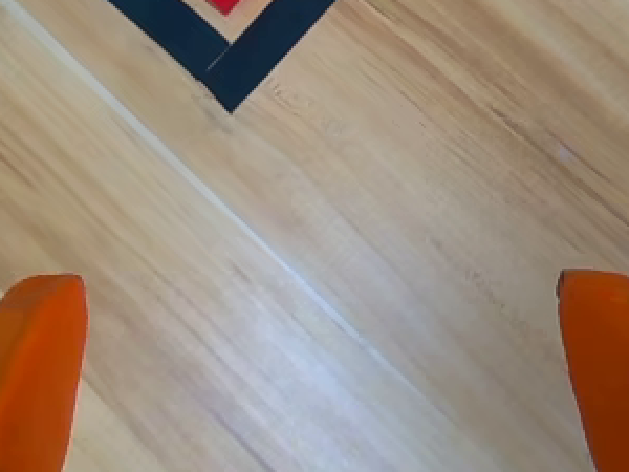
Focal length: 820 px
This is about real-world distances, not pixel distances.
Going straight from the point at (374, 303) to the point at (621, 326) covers 7.6in.
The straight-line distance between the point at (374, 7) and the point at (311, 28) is 1.0in.
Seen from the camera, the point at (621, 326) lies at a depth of 4.8in.
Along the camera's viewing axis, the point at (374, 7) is 12.7in out.
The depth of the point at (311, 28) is 12.8in.
